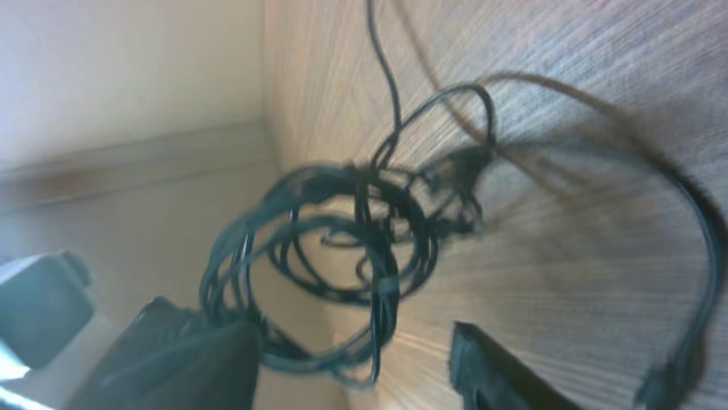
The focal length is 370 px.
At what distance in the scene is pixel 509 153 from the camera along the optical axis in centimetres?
17.4

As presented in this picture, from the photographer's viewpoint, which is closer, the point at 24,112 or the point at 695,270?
the point at 695,270

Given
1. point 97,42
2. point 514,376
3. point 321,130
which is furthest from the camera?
point 97,42

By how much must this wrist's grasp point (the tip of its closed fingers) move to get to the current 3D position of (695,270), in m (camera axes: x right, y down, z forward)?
(0.104, -0.014, 0.018)

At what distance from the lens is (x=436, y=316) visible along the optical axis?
0.294 m

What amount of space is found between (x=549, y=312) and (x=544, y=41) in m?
0.121

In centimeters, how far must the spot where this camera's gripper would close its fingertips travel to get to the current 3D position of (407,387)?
36.0

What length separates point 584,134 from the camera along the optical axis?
5.35 inches

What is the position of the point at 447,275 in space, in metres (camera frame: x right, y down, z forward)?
(0.061, 0.050, 0.259)

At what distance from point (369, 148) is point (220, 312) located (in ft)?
0.669

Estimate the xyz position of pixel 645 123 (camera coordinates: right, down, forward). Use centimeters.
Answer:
(9.0, -2.5, 11.5)

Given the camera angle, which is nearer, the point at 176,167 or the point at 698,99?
the point at 698,99

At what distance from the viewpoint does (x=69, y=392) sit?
0.168 m

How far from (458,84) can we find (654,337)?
0.455 feet

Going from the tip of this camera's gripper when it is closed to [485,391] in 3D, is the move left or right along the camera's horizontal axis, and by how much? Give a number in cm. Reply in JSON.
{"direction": "right", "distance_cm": 2.5}

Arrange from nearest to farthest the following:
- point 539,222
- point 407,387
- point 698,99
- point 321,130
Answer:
1. point 698,99
2. point 539,222
3. point 407,387
4. point 321,130

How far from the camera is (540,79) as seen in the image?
0.481ft

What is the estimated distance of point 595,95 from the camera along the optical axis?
0.128 m

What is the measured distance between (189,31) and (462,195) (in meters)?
0.577

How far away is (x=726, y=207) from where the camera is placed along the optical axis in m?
0.102

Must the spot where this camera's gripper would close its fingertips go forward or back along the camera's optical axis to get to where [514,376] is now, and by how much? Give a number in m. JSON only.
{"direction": "back", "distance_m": 0.030}

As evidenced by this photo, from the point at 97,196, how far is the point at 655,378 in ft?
3.272

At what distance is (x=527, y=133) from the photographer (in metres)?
0.161

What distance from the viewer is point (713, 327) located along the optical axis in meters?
0.113

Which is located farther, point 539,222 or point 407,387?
point 407,387

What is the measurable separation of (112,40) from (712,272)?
0.717 m

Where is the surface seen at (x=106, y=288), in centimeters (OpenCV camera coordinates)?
(-55.2, 18.4, 79.4)
